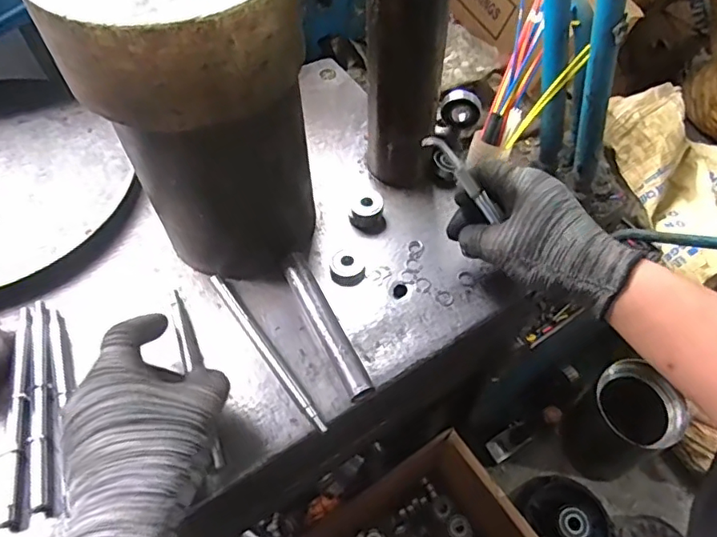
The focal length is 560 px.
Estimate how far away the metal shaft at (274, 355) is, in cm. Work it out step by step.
Edges: (215, 276), (324, 432)
True size ≈ 15.0 cm
Size in pixels = sqrt((324 - 215)^2 + (432 - 276)^2) = 190 px
Depth = focal length * true size / size in pixels = 560 * 15.0 / 190 = 44.2 cm
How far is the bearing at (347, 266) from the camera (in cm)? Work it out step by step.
Edges: (345, 250), (345, 286)
True size ≈ 3.2 cm
Size in pixels = 286 - 250 = 36 px
Depth = focal length * true size / size in pixels = 560 * 3.2 / 36 = 49.8 cm
